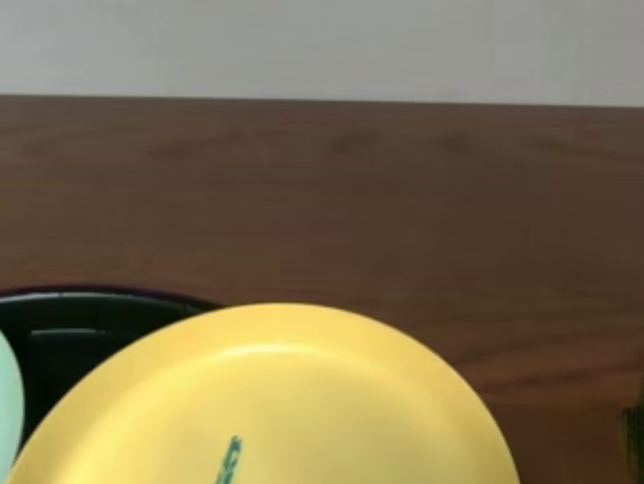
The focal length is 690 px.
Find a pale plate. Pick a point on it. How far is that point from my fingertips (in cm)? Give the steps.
Where the fingertips would meet: at (272, 443), depth ~ 9.5 cm
Pale plate: at (272, 445), depth ~ 26.8 cm
Ahead = object depth - fingertip depth = 26.8 - 9.5 = 17.3 cm
Right of the fingertips ~ 0.0 cm
Down from the fingertips ~ 6.4 cm
Total distance = sqrt(ahead**2 + right**2 + down**2) = sqrt(17.3**2 + 0.0**2 + 6.4**2) = 18.4 cm
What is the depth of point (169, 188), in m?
0.481
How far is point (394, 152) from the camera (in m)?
0.526
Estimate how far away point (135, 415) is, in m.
0.279
